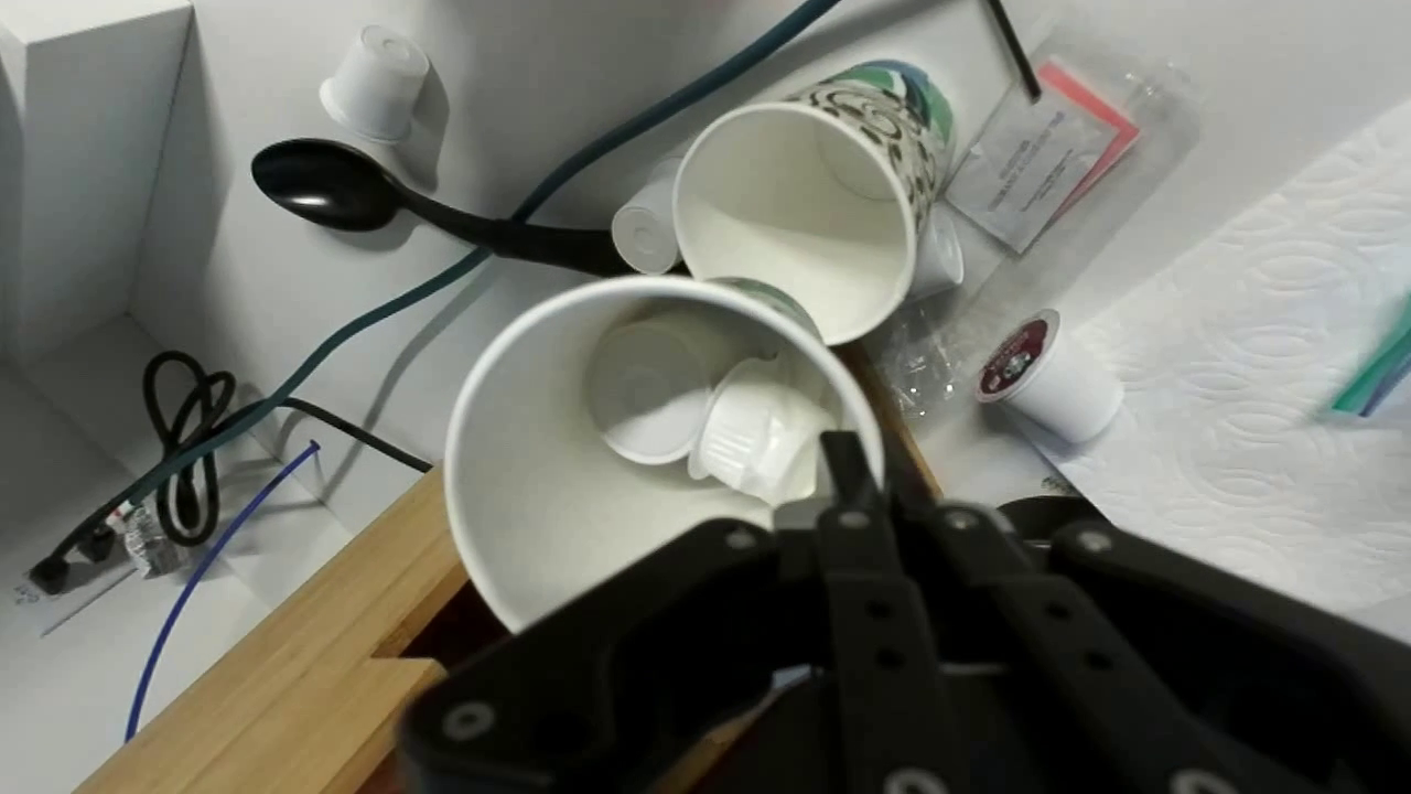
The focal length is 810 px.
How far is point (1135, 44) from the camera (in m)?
0.293
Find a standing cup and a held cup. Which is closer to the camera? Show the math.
Standing cup: pixel (810, 222), depth ≈ 29.5 cm
Held cup: pixel (583, 507), depth ≈ 22.0 cm
Depths: 22.0 < 29.5
Answer: held cup
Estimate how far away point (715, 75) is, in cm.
36.4
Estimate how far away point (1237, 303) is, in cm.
32.3
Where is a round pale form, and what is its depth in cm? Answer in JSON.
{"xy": [646, 386], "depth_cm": 22.4}
